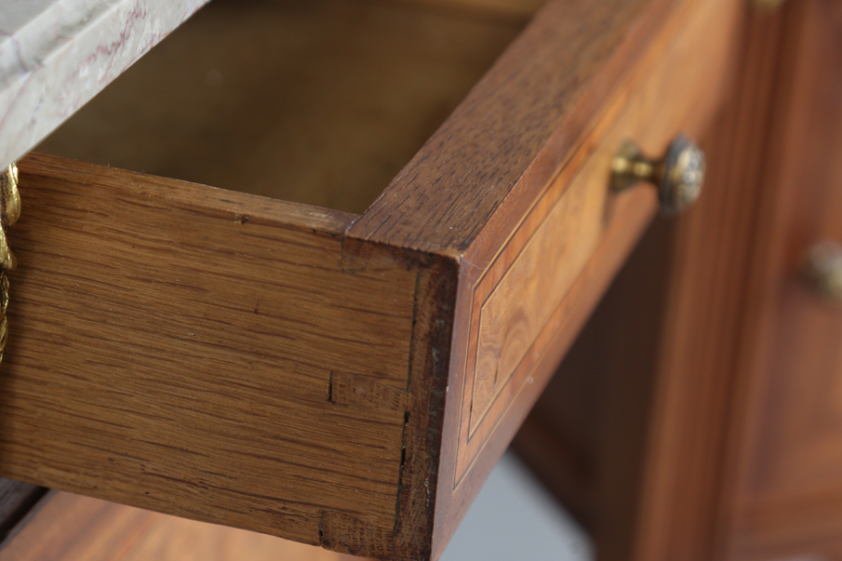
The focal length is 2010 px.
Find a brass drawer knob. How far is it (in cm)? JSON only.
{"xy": [661, 172], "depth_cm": 70.1}
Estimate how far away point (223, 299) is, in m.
0.563
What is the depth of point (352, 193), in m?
0.747
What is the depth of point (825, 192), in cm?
102.0
